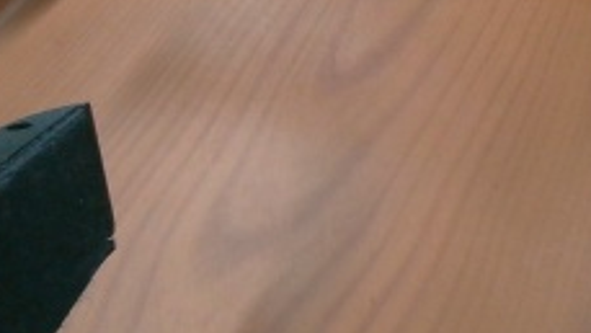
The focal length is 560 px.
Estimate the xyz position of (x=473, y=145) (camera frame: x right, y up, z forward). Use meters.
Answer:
(0.063, 0.007, 0.194)

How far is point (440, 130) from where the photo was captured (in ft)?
0.65

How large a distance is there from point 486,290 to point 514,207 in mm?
31

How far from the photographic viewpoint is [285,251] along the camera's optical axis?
17.7cm

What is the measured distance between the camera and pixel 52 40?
208 millimetres

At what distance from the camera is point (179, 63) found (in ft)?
0.67

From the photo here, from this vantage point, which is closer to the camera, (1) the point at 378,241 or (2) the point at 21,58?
(1) the point at 378,241

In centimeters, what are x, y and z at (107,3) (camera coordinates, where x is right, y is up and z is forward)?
(-6.9, 6.0, 21.5)

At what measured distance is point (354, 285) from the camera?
0.17 metres

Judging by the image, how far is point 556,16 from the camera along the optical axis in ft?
0.72

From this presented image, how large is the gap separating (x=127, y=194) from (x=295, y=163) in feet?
0.18

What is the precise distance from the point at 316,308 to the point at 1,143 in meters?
0.11

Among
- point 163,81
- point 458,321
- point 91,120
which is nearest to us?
point 91,120

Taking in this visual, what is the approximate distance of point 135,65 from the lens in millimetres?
204

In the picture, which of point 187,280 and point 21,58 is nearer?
point 187,280

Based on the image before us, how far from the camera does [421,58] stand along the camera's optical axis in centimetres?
20.9

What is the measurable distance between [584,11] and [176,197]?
0.18 meters

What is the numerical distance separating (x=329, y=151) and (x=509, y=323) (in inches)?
3.19

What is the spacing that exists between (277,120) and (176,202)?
4.4 centimetres

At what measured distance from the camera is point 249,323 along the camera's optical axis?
0.550 feet

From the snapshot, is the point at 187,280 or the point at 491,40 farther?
the point at 491,40

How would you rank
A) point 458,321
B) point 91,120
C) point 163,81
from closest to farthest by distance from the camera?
point 91,120 < point 458,321 < point 163,81

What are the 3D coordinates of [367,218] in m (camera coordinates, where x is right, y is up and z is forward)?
(0.024, -0.017, 0.182)
